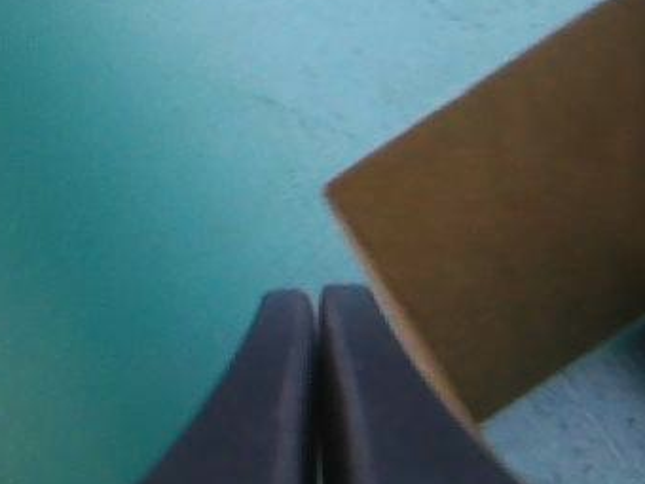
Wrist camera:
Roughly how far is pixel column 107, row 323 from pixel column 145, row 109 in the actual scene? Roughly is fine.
Around 4 inches.
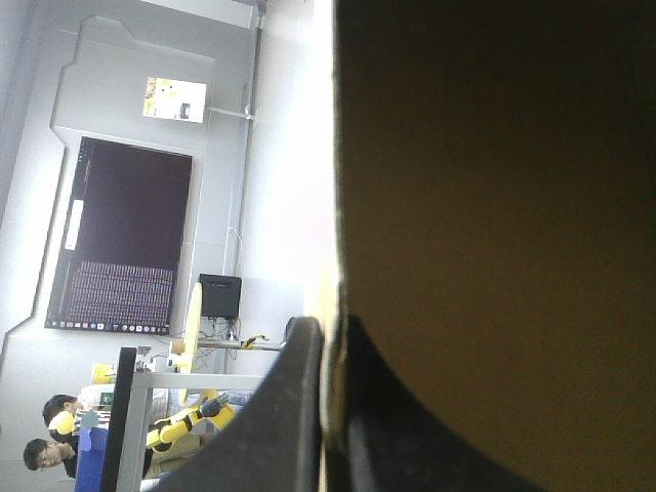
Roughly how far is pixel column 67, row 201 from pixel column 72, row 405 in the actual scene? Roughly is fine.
Around 68 inches.
